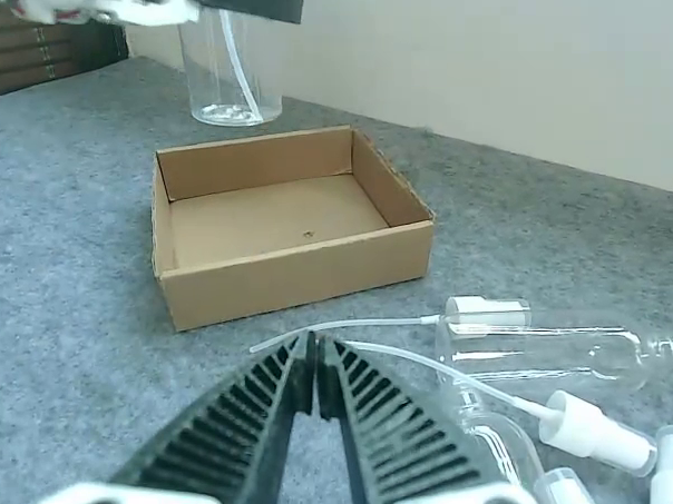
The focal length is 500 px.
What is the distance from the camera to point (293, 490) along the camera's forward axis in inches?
8.22

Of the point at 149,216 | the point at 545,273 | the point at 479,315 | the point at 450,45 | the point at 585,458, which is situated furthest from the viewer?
the point at 450,45

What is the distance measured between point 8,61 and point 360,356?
67.2 centimetres

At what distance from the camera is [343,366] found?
4.59 inches

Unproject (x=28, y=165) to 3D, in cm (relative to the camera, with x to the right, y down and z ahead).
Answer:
(-27.0, -7.6, 45.0)

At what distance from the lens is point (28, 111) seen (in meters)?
0.55

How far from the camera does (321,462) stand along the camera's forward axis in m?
0.22

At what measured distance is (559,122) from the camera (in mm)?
415

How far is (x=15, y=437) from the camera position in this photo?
232 millimetres

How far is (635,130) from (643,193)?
0.05 meters

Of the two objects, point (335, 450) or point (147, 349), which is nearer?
point (335, 450)

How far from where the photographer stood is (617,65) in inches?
14.57

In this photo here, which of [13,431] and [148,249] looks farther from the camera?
[148,249]

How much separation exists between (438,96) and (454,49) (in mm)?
44

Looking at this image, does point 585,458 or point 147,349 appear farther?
point 147,349

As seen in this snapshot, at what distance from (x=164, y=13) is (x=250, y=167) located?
23.2cm

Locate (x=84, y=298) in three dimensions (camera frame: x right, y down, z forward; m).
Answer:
(-0.151, 0.028, 0.307)

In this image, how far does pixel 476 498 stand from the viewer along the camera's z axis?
0.07 m

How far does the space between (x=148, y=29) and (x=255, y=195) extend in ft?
1.32

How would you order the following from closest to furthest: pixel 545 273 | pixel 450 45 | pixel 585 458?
pixel 585 458 → pixel 545 273 → pixel 450 45

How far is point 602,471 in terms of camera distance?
0.690 feet

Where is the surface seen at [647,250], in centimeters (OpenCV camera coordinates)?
(20.7, -0.1, 32.9)

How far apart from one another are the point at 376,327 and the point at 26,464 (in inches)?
6.84
